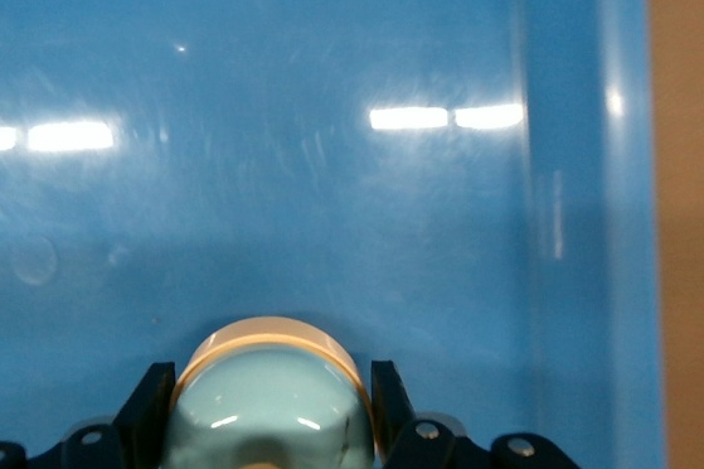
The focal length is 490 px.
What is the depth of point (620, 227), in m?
0.141
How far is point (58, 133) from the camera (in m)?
0.164
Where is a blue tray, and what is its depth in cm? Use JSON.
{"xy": [275, 150], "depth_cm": 16.6}
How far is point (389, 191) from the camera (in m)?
0.167
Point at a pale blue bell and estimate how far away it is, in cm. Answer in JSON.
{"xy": [270, 404], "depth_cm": 11.6}
